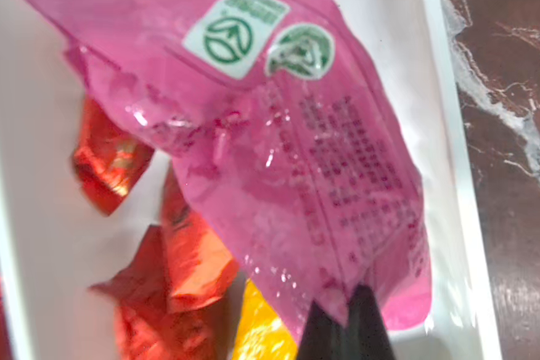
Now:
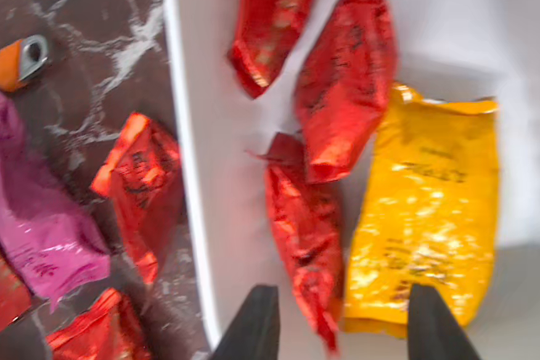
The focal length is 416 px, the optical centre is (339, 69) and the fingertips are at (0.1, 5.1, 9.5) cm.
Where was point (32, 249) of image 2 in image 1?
out of view
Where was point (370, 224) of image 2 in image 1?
[245, 357]
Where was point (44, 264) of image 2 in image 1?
out of view
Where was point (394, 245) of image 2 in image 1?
out of view
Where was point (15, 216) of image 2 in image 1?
out of view
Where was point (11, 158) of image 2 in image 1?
out of view
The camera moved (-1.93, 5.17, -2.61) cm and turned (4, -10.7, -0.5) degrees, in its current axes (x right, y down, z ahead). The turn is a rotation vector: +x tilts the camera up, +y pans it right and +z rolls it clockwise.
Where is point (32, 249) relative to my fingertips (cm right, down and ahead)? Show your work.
In image 1: out of view, so can't triangulate
Depth by eye ≈ 24.2 cm
Right of the camera ≈ -17.9 cm
Down from the camera ≈ 9.8 cm
From the fingertips = (right, down, depth) − fingertips = (-17.9, 9.8, 24.2) − (0.1, 5.1, 9.5) = (-18.0, 4.7, 14.7) cm
If I closed now, would that point be between the fingertips? no
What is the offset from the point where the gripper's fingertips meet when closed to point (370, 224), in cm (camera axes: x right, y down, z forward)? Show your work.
In image 1: (245, 357)
Lens distortion: small
Without the rotation = (245, 357) rotated by (-4, 10.7, 0.5) degrees = (319, 393)
Disparity in y = 393 − 224 = 169 px
Pixels from centre = 393 − 69 = 324 px
Depth = (focal length × move down − pixels from centre × move ahead) / disparity = (416 × 5.17 − 324 × (-2.61)) / 169 = (2150.72 − (-845.64)) / 169 = 2996.36 / 169 = 17.7 cm
Right of the camera ≈ 1.3 cm
Down from the camera ≈ 6.2 cm
From the fingertips = (right, down, depth) − fingertips = (1.3, 6.2, 17.7) − (0.1, 5.1, 9.5) = (1.2, 1.1, 8.2) cm
If I closed now, would that point be between the fingertips? no
